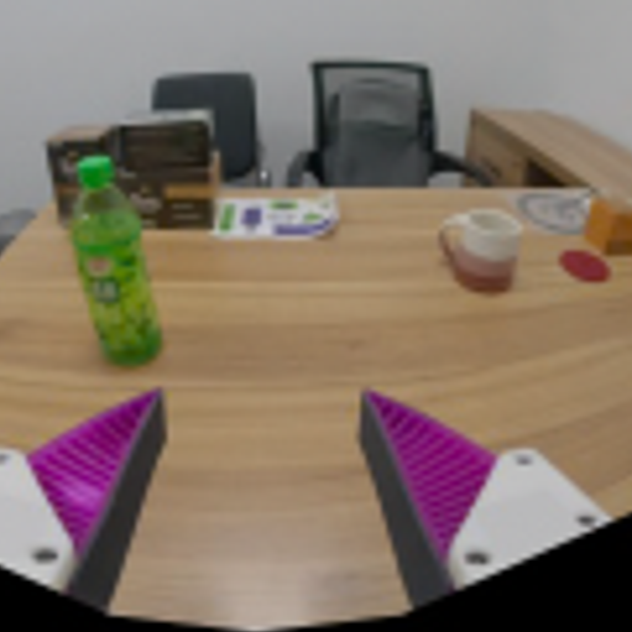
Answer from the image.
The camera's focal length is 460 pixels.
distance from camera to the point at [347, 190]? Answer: About 31.1 in.
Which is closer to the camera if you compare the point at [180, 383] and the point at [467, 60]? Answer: The point at [180, 383].
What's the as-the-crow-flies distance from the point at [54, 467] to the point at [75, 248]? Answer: About 12.2 in.
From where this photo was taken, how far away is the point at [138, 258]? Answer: About 14.8 in.
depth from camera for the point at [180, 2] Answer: About 53.6 in.
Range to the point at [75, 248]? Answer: About 13.8 in.
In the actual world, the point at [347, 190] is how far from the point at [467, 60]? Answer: About 50.7 in.
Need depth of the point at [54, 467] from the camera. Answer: About 3.6 in.
